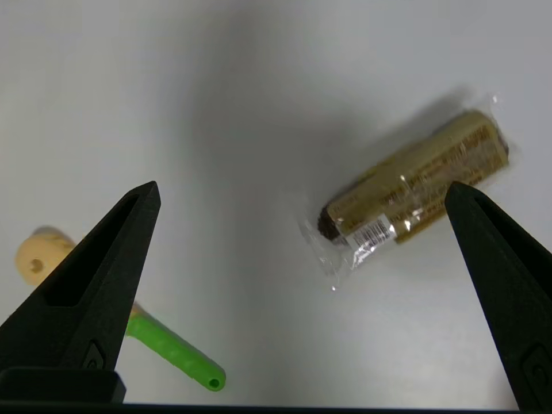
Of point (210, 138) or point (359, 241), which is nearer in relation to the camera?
point (359, 241)

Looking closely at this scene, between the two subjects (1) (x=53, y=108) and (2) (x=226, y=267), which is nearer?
(2) (x=226, y=267)

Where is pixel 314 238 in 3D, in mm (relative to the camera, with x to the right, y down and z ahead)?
(25, 21, 247)

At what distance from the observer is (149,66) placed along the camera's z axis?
272 mm

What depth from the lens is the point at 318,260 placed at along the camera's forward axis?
0.246 metres

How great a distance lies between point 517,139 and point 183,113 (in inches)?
8.59

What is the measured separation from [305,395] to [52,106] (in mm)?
283

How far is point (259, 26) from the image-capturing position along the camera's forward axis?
10.22 inches

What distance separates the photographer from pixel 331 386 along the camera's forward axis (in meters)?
0.241

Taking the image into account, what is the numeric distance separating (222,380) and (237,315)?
44 millimetres

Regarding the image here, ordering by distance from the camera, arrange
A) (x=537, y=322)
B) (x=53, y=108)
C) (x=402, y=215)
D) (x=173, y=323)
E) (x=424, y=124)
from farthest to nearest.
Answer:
(x=53, y=108), (x=173, y=323), (x=424, y=124), (x=402, y=215), (x=537, y=322)

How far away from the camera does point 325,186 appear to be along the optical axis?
0.248 m

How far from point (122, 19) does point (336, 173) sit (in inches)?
7.81

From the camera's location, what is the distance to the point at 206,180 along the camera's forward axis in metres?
0.261

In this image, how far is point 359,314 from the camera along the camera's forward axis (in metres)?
0.240

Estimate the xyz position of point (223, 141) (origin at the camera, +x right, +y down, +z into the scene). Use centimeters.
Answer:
(-3.7, -4.5, 26.1)

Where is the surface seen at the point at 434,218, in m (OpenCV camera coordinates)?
(0.090, 0.007, 0.213)

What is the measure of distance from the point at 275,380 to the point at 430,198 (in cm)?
15.3

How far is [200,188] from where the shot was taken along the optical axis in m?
0.262

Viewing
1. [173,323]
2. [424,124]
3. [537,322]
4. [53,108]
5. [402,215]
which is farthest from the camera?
[53,108]

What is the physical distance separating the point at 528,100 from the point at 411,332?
159mm

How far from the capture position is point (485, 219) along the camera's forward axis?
0.099 m

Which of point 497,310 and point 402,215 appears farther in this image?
point 402,215
